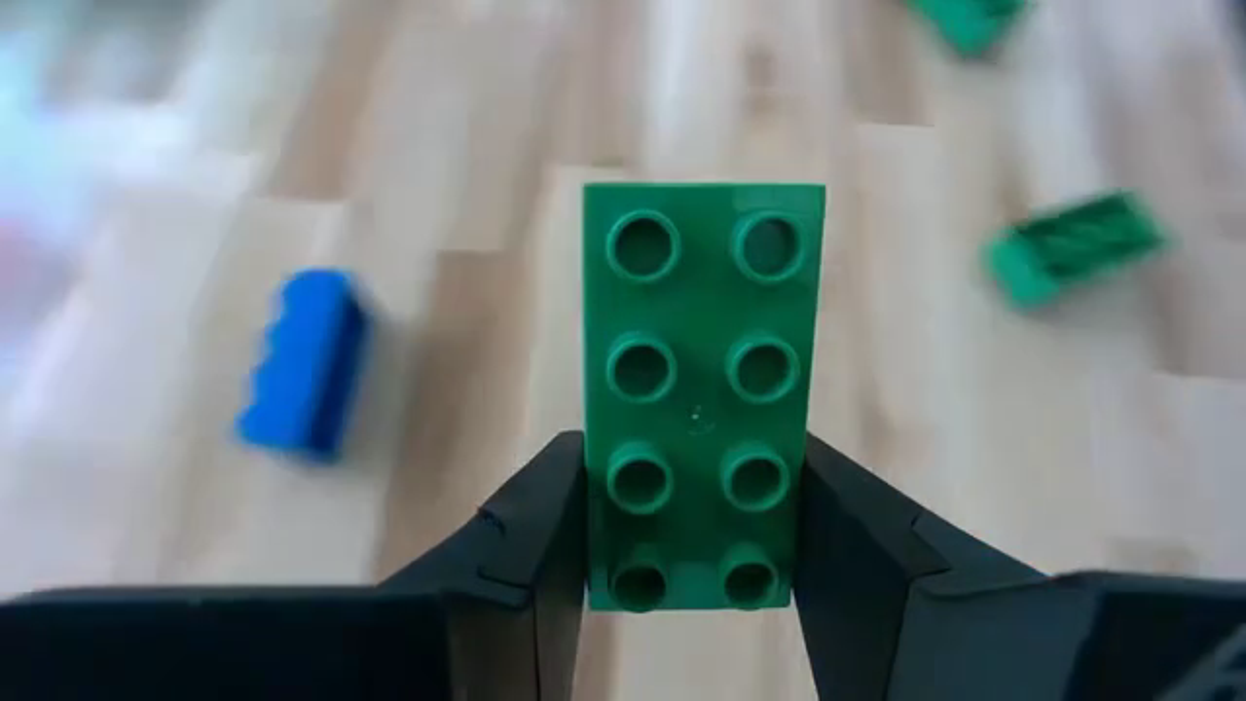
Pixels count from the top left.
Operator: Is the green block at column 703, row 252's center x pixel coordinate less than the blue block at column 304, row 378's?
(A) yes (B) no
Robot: (B)
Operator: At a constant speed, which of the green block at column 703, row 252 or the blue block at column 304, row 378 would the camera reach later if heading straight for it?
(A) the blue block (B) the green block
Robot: (A)
